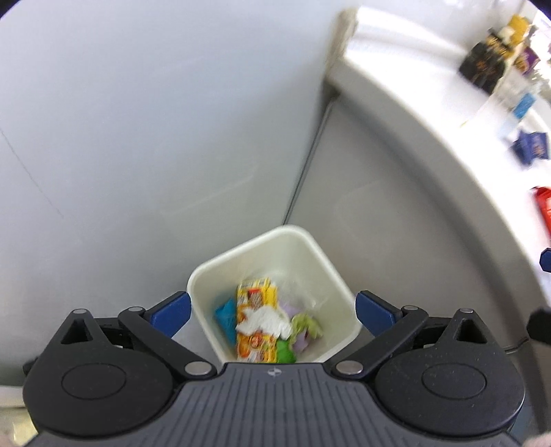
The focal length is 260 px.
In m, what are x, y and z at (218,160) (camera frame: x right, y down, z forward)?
(-0.061, -0.081, 0.272)

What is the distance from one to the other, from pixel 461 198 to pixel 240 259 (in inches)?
12.85

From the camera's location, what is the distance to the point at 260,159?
0.31 meters

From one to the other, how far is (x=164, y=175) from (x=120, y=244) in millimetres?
117

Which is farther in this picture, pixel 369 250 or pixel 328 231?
pixel 328 231

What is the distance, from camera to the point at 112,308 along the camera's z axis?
1.315ft

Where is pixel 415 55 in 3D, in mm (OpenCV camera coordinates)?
(202, -253, 255)

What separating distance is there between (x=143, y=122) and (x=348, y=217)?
285mm

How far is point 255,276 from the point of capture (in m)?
0.47

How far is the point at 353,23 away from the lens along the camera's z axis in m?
0.18

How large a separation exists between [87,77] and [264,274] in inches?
16.82

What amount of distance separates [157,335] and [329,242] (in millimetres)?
370

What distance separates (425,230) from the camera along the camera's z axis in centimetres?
23.6

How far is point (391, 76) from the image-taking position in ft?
0.69

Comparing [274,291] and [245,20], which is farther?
[274,291]

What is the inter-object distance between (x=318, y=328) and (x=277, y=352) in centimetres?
9.7

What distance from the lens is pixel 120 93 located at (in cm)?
14.3

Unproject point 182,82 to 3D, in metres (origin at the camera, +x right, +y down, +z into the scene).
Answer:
(-0.073, -0.120, 0.169)

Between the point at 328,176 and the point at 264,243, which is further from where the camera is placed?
the point at 264,243

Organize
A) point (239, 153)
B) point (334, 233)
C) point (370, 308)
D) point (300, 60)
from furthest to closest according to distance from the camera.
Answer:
point (334, 233) > point (239, 153) > point (300, 60) > point (370, 308)

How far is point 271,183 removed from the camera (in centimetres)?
37.7

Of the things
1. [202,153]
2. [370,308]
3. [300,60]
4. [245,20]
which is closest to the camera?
[370,308]

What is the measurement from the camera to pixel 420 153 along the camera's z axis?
0.19m
